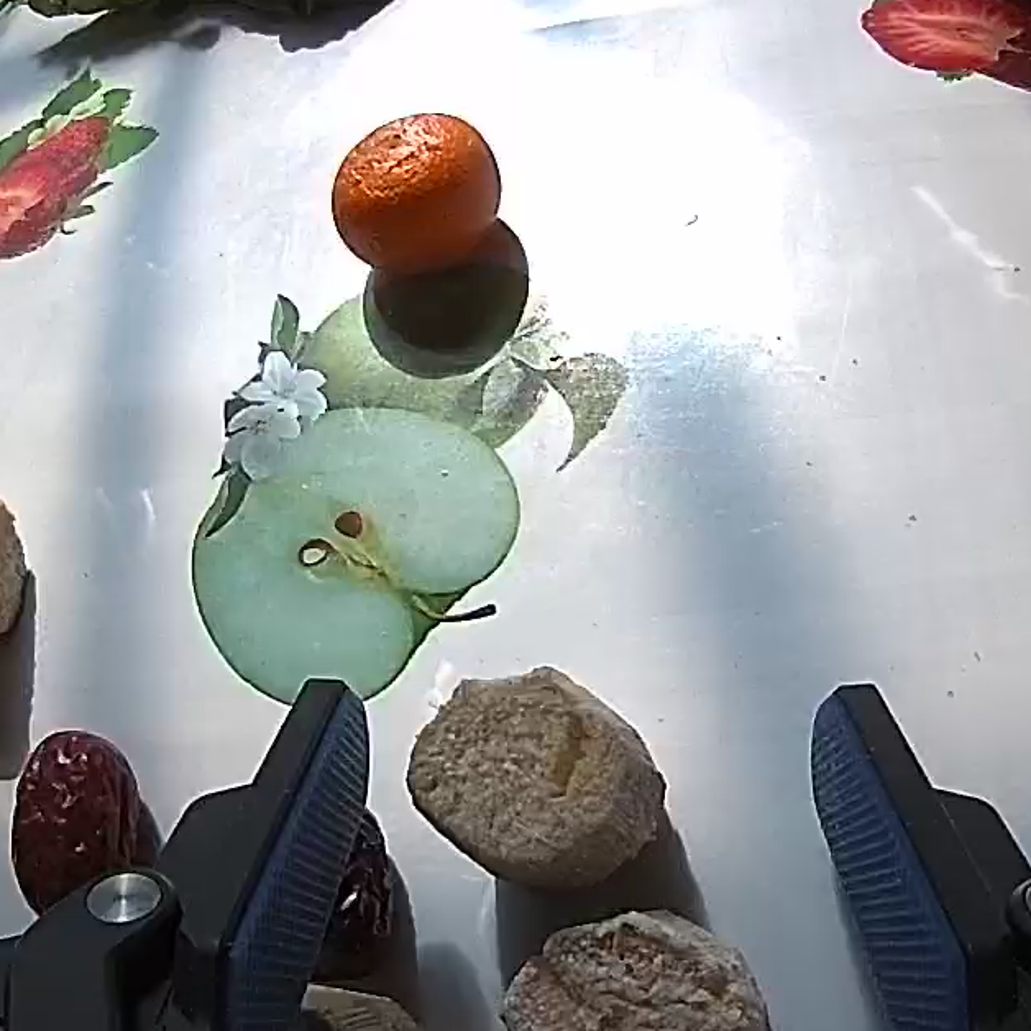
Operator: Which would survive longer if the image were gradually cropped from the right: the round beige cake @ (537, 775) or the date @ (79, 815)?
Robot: the date
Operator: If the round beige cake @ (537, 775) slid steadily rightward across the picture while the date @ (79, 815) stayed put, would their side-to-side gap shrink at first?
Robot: no
